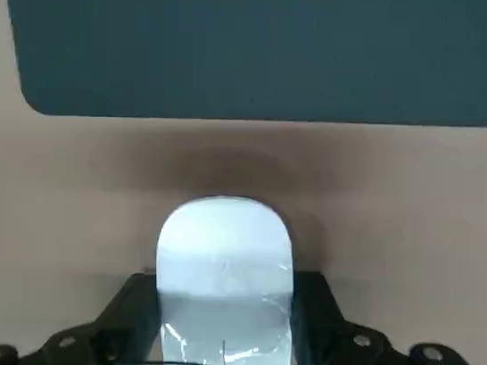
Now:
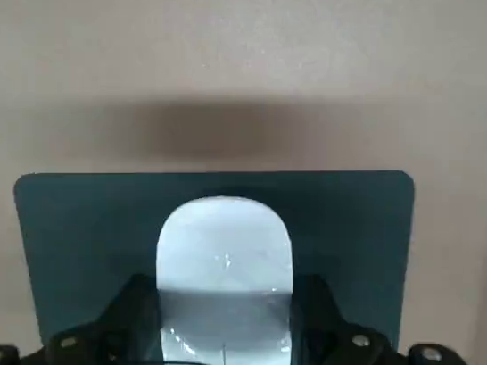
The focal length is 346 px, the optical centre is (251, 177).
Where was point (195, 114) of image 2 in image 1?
out of view
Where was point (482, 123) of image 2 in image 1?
out of view
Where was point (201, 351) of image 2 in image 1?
moved
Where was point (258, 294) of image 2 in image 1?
moved
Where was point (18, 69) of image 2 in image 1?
out of view
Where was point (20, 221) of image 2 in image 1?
out of view
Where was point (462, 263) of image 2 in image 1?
out of view
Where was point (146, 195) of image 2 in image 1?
out of view
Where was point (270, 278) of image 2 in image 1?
moved
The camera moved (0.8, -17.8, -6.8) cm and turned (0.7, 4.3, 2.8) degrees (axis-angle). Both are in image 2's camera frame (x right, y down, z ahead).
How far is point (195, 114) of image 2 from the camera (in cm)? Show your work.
In image 1: out of view, so can't triangulate
Estimated depth ≈ 16.8 cm
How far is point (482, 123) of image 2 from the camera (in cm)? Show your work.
In image 1: out of view, so can't triangulate
Estimated depth ≈ 16.8 cm
